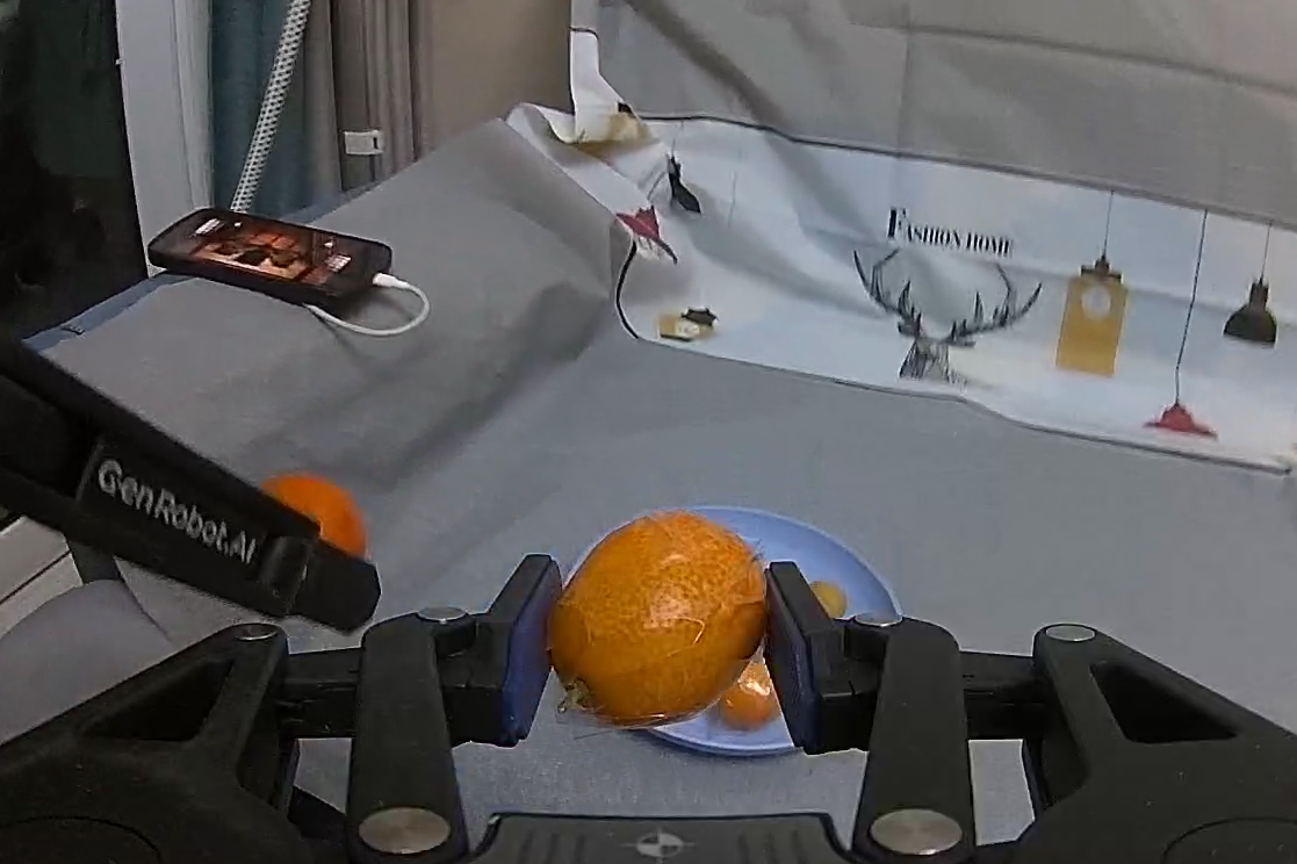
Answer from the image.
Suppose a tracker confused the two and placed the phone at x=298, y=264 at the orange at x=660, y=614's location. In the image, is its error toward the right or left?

right

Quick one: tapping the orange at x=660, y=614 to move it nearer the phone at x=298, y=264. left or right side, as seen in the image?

right

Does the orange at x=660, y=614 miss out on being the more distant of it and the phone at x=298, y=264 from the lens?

yes

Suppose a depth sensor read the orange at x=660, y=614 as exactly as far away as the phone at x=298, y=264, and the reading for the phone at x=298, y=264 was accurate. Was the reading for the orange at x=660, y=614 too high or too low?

too high

